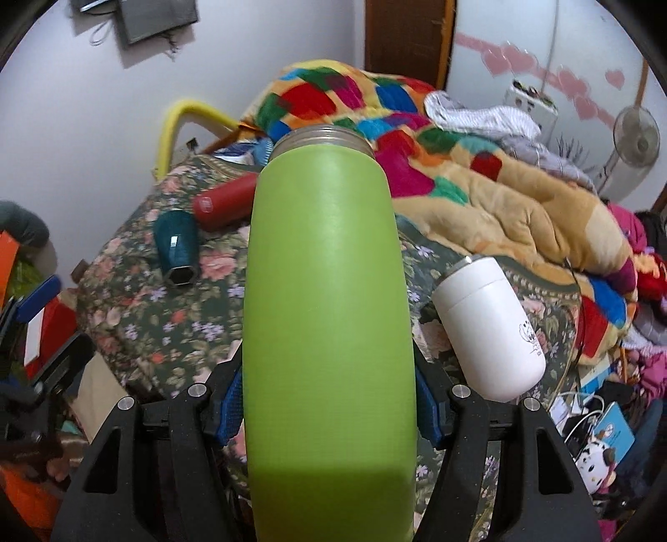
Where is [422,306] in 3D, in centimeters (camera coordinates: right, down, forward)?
(11.2, 3.5, 28.3)

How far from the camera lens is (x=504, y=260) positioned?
38.7 centimetres

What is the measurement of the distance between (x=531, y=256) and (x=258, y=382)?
0.547 metres

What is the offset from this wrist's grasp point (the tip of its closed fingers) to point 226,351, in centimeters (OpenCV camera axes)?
(-11.5, 5.1, 14.4)

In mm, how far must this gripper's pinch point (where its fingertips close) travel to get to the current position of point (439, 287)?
153

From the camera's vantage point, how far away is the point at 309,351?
6.9 cm

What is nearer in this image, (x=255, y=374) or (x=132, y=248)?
(x=255, y=374)

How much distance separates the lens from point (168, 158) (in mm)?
1042

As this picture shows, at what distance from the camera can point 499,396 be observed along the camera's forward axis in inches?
6.70

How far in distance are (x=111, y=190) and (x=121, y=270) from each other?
87.4 centimetres

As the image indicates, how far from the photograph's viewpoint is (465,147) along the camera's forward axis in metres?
0.560

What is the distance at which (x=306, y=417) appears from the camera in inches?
2.46

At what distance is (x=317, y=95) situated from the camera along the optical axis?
0.629m

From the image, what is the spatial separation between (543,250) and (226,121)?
1565 mm

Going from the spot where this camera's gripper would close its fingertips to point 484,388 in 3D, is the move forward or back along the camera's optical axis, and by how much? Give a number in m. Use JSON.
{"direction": "forward", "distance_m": 0.055}

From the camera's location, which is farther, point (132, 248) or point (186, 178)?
point (186, 178)

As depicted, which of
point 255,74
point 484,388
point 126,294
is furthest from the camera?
point 255,74

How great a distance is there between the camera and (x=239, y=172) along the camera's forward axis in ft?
2.044

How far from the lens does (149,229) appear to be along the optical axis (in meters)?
0.440

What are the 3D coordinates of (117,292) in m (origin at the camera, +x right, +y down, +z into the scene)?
(-0.407, 0.033, 0.383)

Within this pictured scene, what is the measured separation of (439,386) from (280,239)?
7.3cm

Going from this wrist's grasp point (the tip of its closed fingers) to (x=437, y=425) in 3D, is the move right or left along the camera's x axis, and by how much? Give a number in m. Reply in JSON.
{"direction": "right", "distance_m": 0.033}

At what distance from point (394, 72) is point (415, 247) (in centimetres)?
266.4

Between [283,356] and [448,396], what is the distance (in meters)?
0.055

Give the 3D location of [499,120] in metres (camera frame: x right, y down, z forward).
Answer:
(0.577, -0.516, 0.592)

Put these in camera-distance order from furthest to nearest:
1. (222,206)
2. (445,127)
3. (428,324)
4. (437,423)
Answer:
(445,127)
(222,206)
(428,324)
(437,423)

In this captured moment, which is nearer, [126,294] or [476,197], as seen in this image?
[126,294]
